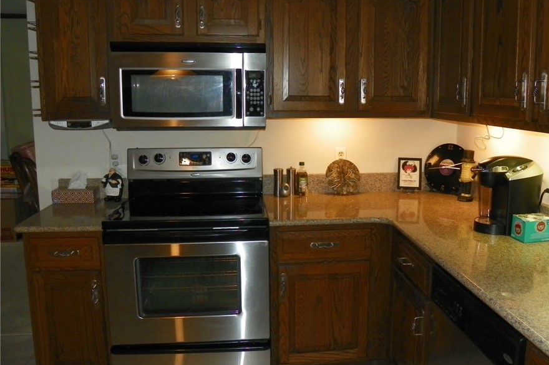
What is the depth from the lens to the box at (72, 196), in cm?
275.9
